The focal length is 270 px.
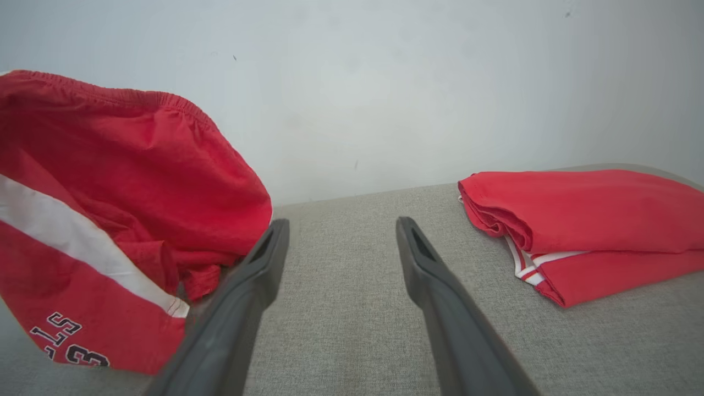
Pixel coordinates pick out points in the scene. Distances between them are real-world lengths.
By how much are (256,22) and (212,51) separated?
100 millimetres

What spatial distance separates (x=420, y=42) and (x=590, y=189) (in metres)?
0.324

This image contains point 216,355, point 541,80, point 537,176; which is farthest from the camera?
point 541,80

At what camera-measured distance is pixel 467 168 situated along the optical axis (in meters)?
0.518

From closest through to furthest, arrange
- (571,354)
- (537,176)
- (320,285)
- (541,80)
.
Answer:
(571,354) < (320,285) < (537,176) < (541,80)

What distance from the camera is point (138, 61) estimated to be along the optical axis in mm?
498

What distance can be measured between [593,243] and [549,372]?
0.101 meters

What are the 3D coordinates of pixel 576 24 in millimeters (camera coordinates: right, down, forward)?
(338, -260, 390)

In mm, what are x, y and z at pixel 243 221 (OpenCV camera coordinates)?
(-106, 24, 266)

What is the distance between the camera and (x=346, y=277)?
24.8cm

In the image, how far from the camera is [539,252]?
200 millimetres

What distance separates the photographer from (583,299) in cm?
17.9

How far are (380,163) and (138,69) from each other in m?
0.502

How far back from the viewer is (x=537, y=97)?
44.5 centimetres

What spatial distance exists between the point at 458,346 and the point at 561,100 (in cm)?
53.8

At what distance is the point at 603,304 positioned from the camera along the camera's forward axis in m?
0.181

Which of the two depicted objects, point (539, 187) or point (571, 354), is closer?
point (571, 354)

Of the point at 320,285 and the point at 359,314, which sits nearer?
the point at 359,314

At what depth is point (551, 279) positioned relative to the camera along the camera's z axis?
0.190 metres

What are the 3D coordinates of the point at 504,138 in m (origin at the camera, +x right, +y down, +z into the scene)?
(0.274, -0.104, 0.483)

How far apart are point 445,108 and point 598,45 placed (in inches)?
9.58

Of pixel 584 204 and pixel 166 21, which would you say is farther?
pixel 166 21

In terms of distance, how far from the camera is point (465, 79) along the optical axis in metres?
0.447
